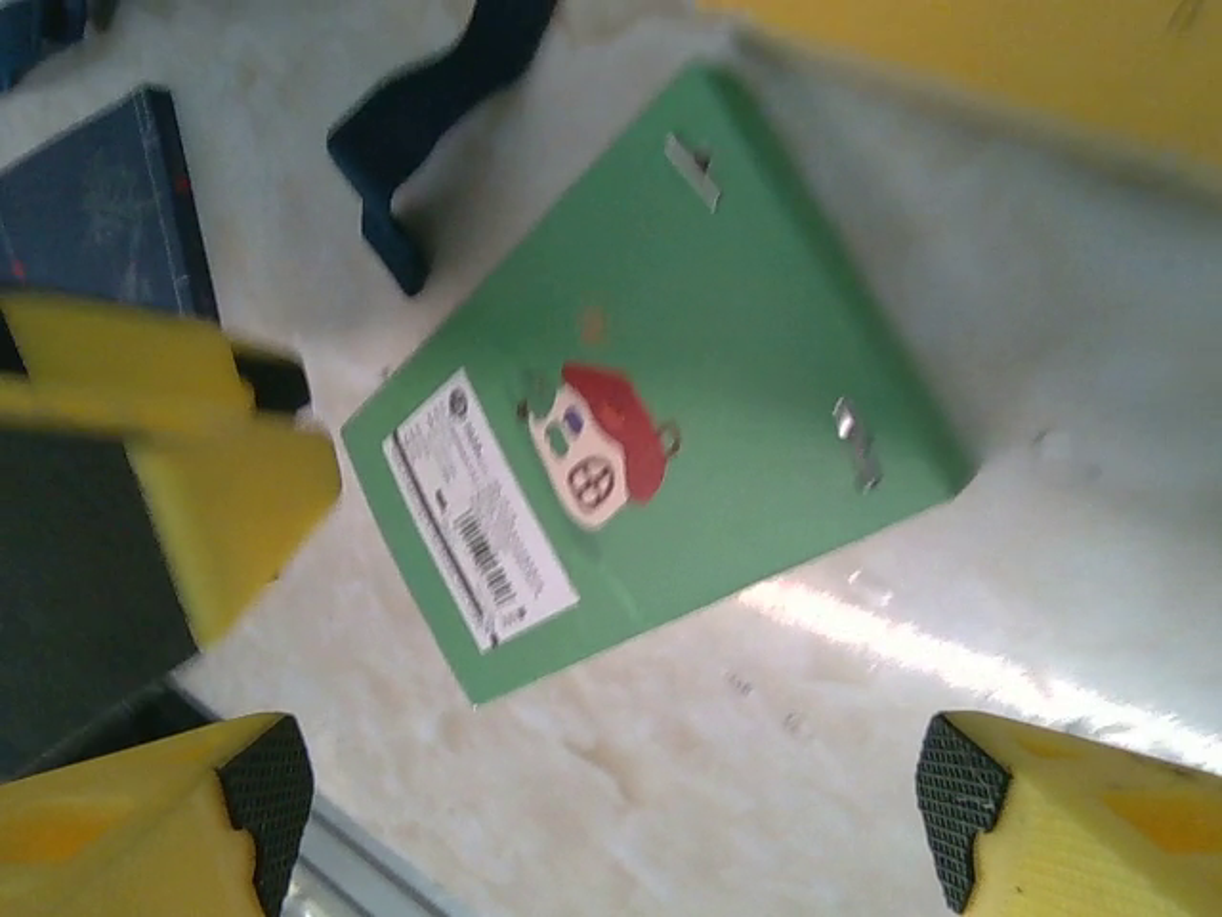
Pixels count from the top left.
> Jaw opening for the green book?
The width of the green book is 8.8 cm.
